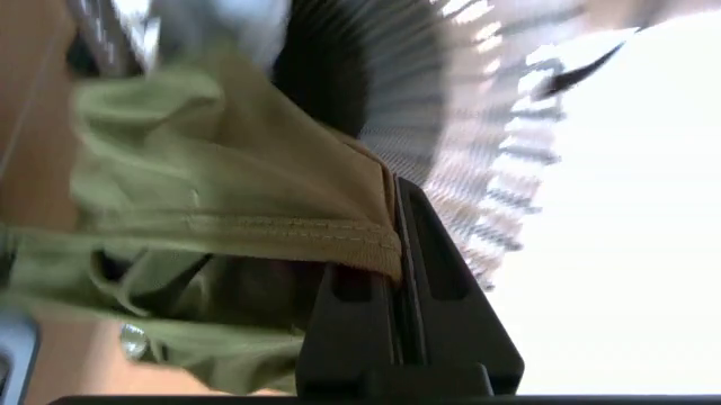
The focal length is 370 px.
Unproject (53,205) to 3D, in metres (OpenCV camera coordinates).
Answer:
(-0.408, 0.000, 0.478)

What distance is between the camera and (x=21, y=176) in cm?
45.3

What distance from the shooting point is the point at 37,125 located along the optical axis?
451 millimetres

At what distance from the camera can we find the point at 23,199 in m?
0.457

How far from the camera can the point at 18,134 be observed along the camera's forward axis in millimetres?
443

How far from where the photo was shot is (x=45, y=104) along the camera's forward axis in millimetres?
450

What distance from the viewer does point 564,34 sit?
0.323m

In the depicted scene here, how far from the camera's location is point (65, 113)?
46.3cm

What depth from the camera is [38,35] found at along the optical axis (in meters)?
0.431

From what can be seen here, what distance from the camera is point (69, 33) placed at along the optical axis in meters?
0.446
